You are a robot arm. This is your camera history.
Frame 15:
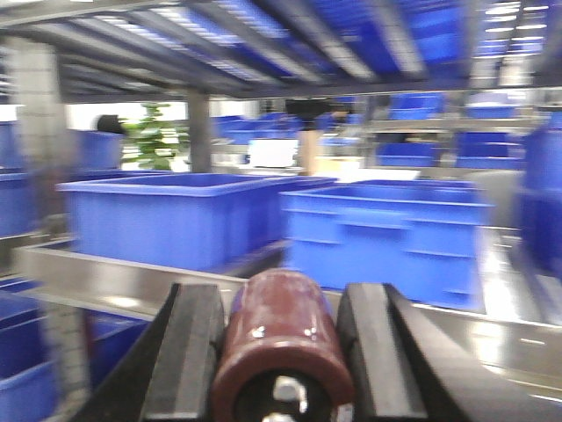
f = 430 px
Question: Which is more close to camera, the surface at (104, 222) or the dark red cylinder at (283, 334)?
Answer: The nearer to the camera, of the surface at (104, 222) and the dark red cylinder at (283, 334), is the dark red cylinder at (283, 334).

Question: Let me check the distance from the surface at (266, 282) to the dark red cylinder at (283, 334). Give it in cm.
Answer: The estimated distance from the dark red cylinder at (283, 334) to the surface at (266, 282) is 2.8 centimeters.

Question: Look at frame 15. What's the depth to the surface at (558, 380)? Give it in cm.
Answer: Looking through the camera, the surface at (558, 380) is about 47.0 centimeters away.

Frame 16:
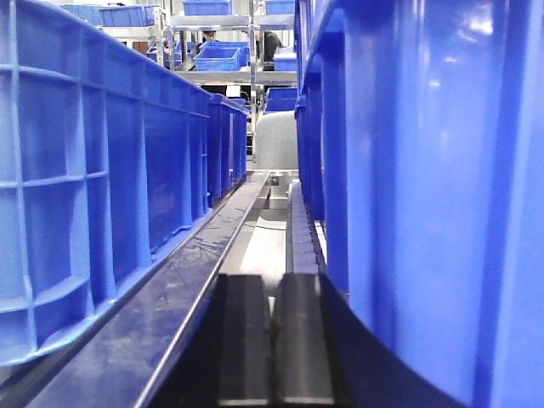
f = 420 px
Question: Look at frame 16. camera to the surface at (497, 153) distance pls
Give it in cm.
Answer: The photo places the surface at (497, 153) at a depth of 12.9 centimeters.

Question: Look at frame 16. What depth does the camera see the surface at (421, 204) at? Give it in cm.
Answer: From the lens, the surface at (421, 204) is about 14.1 centimeters away.

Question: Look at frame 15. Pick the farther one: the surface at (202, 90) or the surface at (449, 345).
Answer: Between the surface at (202, 90) and the surface at (449, 345), the greater distance from the camera belongs to the surface at (202, 90).

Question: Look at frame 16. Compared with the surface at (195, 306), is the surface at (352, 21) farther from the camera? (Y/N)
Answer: N.

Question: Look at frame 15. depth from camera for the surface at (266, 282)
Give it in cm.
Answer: The scene depth at the surface at (266, 282) is 12.1 centimeters.

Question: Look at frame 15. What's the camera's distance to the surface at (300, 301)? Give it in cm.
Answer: The range from the camera to the surface at (300, 301) is 11.1 centimeters.

